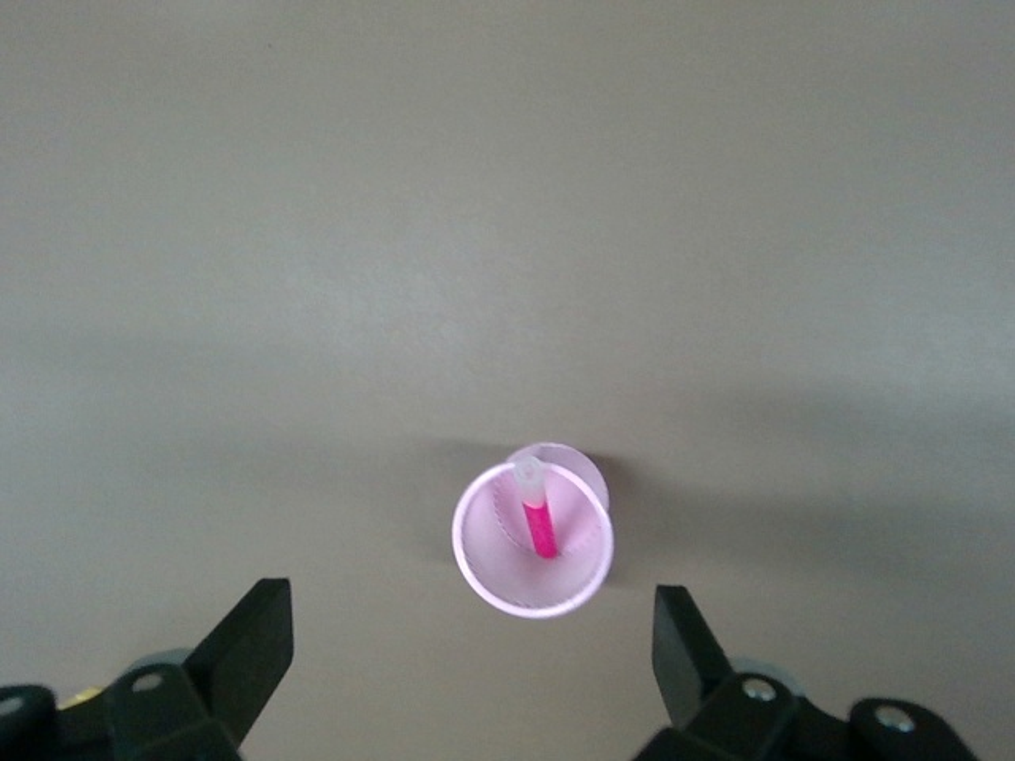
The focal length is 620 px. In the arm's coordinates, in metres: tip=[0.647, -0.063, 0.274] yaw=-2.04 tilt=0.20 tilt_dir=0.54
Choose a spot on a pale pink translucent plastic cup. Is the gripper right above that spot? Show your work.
Pale pink translucent plastic cup: pixel (527, 585)
Where the gripper would land: (565, 483)
Gap right in the image ~ -0.020 m
Gap up in the image ~ -0.056 m
Image right, in the arm's axes = (cos(yaw), sin(yaw)) = (cos(-2.04), sin(-2.04)) = (-0.452, -0.892)
Image up, in the arm's axes = (-sin(yaw), cos(yaw)) = (0.892, -0.452)
Move = gap right * image right + gap up * image up = -0.020 * (-0.452, -0.892) + (-0.056) * (0.892, -0.452) = (-0.041, 0.043) m
Goal = tip + move = (0.647, -0.063) + (-0.041, 0.043) = (0.606, -0.020) m
Distance to move = sqrt((-0.041)**2 + 0.043**2) = 0.059 m
Lined up (within 0.02 m)? 0.059 >= 0.02, so no
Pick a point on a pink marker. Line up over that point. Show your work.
Pink marker: pixel (527, 468)
Where the gripper would land: (565, 483)
Gap right in the image ~ -0.010 m
Gap up in the image ~ 0.022 m
Image right, in the arm's axes = (cos(yaw), sin(yaw)) = (cos(-2.04), sin(-2.04)) = (-0.452, -0.892)
Image up, in the arm's axes = (-sin(yaw), cos(yaw)) = (0.892, -0.452)
Move = gap right * image right + gap up * image up = -0.010 * (-0.452, -0.892) + 0.022 * (0.892, -0.452) = (0.024, -0.001) m
Goal = tip + move = (0.647, -0.063) + (0.024, -0.001) = (0.671, -0.064) m
Distance to move = sqrt(0.024**2 + (-0.001)**2) = 0.024 m
Lined up before the move (within 0.02 m)? 0.024 >= 0.02, so no
